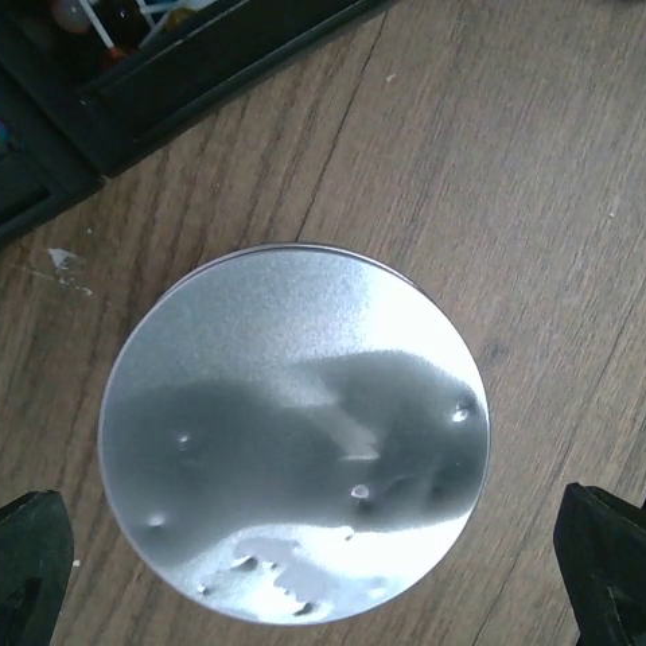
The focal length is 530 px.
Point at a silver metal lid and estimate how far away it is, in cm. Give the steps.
Pixel: (295, 431)
Endpoints: (156, 573), (429, 300)
Size in the image = √((429 − 156)² + (573 − 300)²) = 386 px
Actual size ≈ 8.3 cm
Depth = focal length × actual size / size in the image = 530 × 8.3 / 386 = 11.4 cm
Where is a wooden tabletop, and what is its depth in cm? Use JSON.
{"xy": [548, 202], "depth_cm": 20.7}
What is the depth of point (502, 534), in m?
0.22
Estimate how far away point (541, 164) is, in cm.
20.6
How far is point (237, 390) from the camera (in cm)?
10.9
